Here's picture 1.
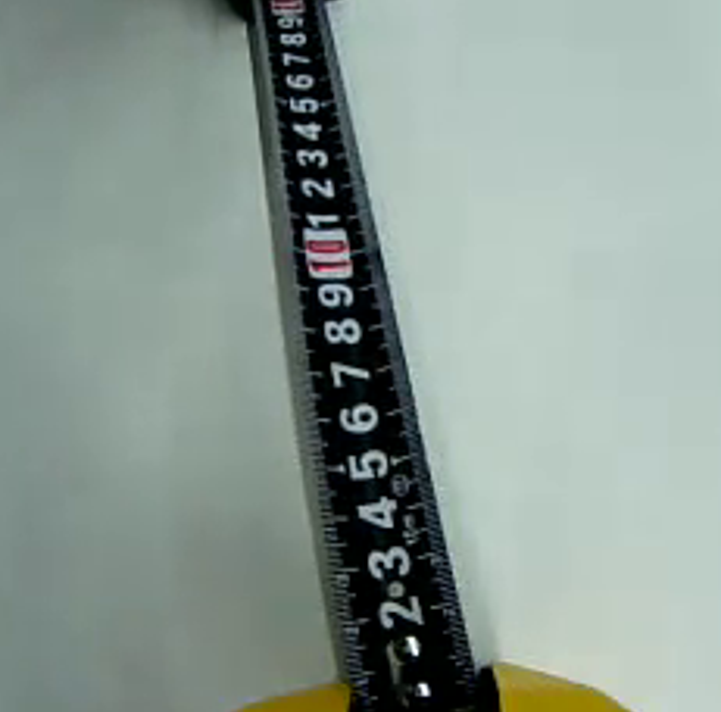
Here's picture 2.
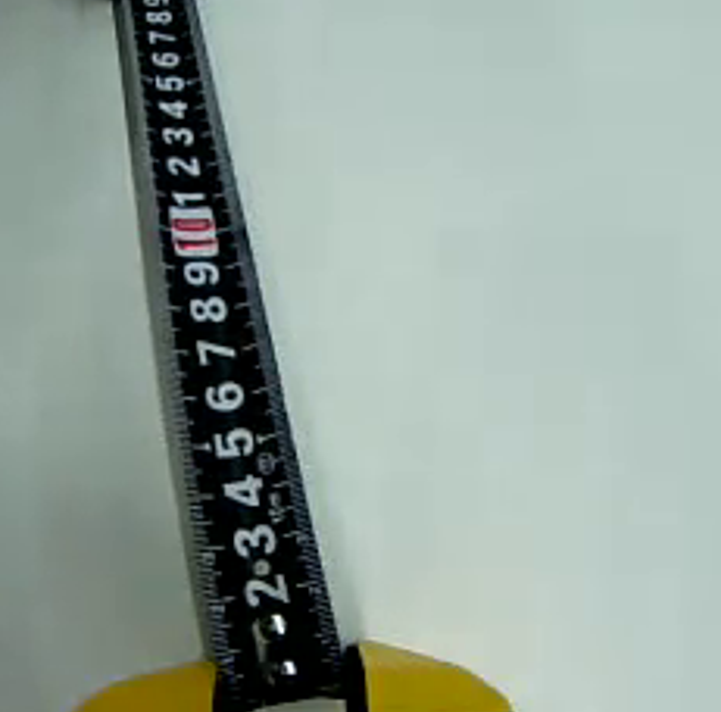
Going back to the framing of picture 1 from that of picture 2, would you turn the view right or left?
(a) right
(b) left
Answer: (b)
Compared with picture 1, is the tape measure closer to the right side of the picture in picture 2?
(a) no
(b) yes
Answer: (a)
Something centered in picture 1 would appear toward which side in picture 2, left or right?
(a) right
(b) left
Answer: (b)
